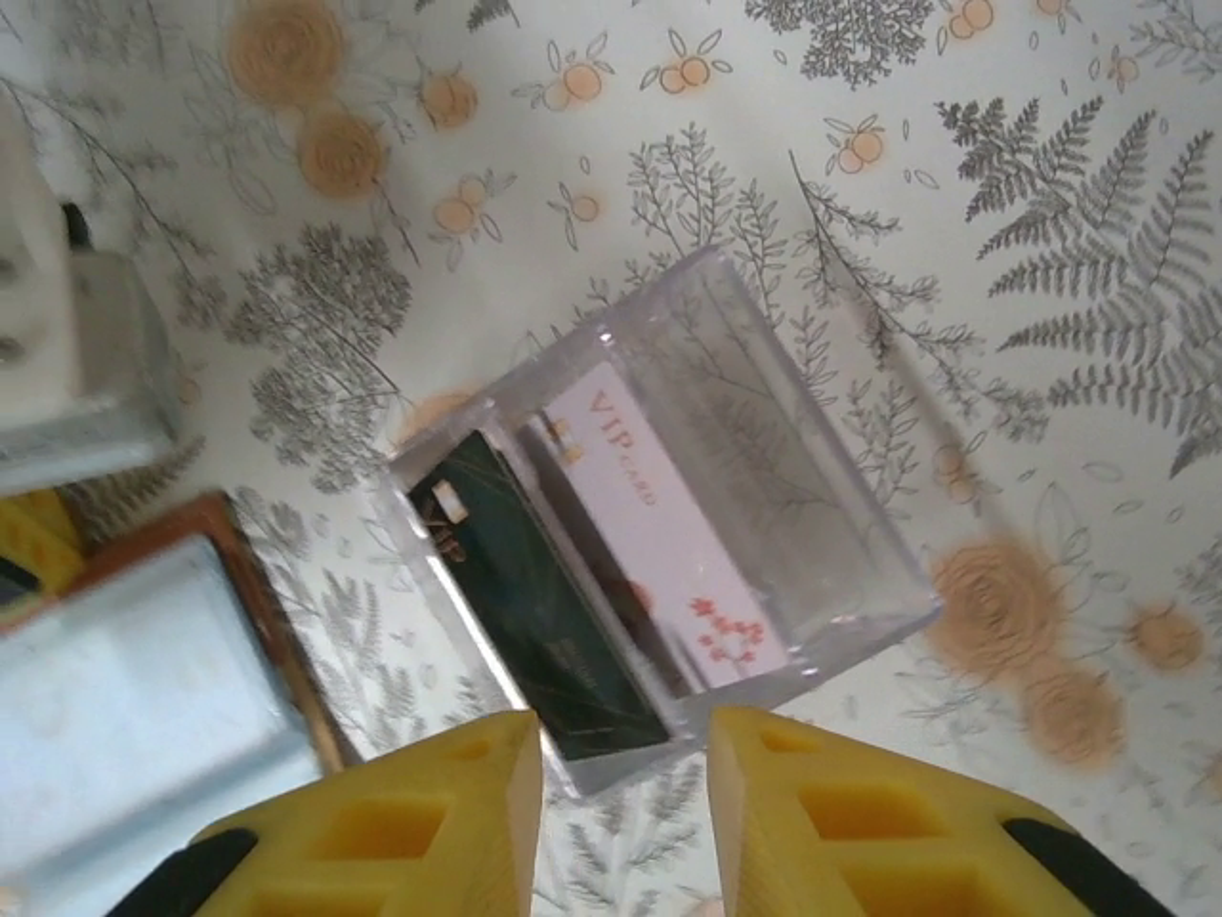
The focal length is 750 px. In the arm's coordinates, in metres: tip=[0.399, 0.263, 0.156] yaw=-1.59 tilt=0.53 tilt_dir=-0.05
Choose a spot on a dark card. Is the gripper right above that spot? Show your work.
Dark card: at (545, 610)
Spot straight below the gripper: (613, 634)
Error right in the picture: about -0.018 m
Error up in the picture: about 0.005 m
Picture right, in the arm's axes = (cos(yaw), sin(yaw)) = (cos(-1.59), sin(-1.59)) = (-0.019, -1.000)
Picture up, in the arm's axes = (-sin(yaw), cos(yaw)) = (1.000, -0.019)
Move = error right * picture right + error up * picture up = -0.018 * (-0.019, -1.000) + 0.005 * (1.000, -0.019) = (0.005, 0.018) m
Target = tip + move = (0.399, 0.263) + (0.005, 0.018) = (0.404, 0.281) m
Length of the move = sqrt(0.005^2 + 0.018^2) = 0.019 m
Lined up (within 0.02 m)? 0.019 < 0.02, so yes
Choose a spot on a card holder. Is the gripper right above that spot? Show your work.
Card holder: at (695, 532)
Spot straight below the gripper: (613, 634)
Error right in the picture: about 0.021 m
Error up in the picture: about 0.025 m
Picture right, in the arm's axes = (cos(yaw), sin(yaw)) = (cos(-1.59), sin(-1.59)) = (-0.019, -1.000)
Picture up, in the arm's axes = (-sin(yaw), cos(yaw)) = (1.000, -0.019)
Move = error right * picture right + error up * picture up = 0.021 * (-0.019, -1.000) + 0.025 * (1.000, -0.019) = (0.025, -0.021) m
Target = tip + move = (0.399, 0.263) + (0.025, -0.021) = (0.424, 0.242) m
Length of the move = sqrt(0.025^2 + (-0.021)^2) = 0.033 m
Lined up (within 0.02 m)? 0.033 >= 0.02, so no
